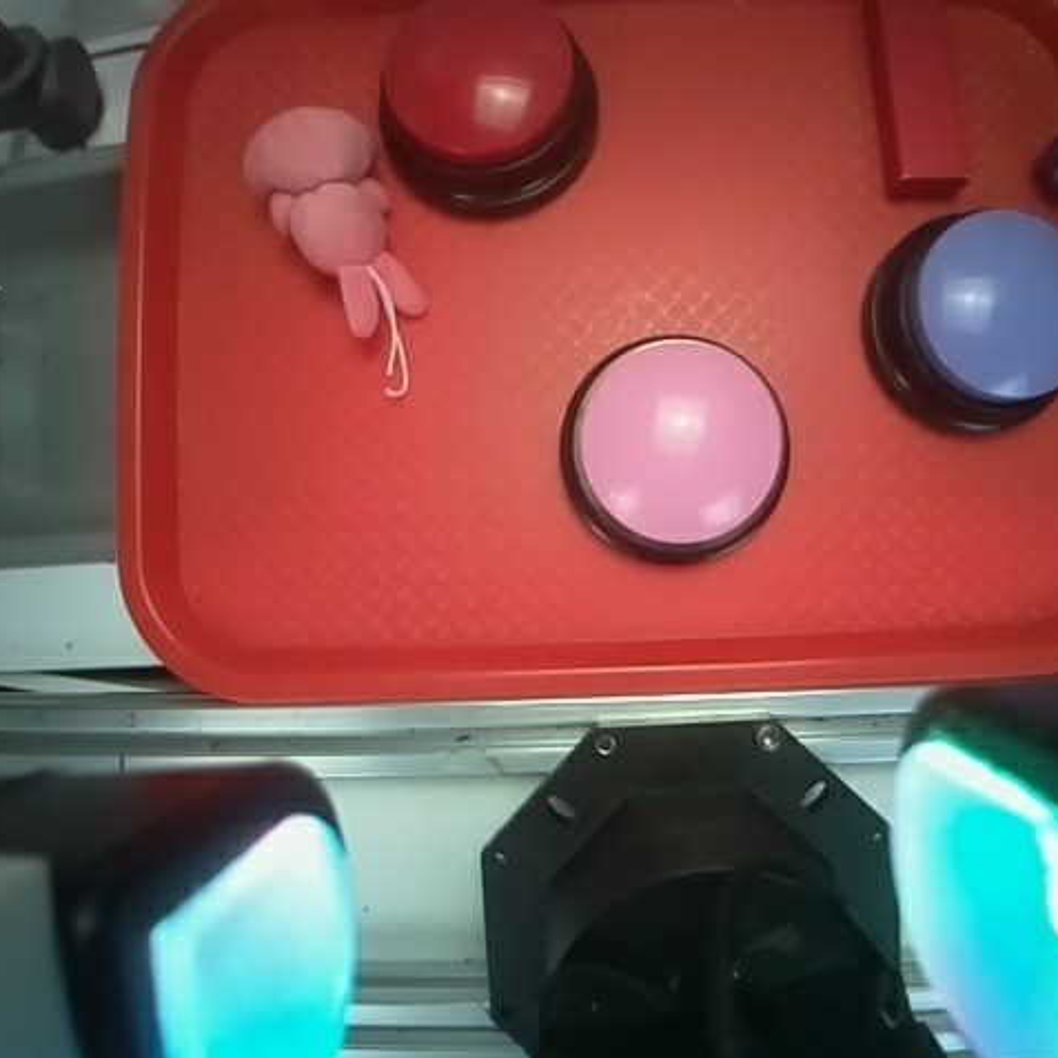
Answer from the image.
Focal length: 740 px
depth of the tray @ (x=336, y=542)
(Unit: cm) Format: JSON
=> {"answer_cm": 28.3}
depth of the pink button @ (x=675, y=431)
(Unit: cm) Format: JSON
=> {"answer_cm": 25.1}
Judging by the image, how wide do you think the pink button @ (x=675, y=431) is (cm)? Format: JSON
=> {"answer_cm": 7.6}
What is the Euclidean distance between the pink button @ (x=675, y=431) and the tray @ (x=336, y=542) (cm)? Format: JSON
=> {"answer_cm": 13.9}
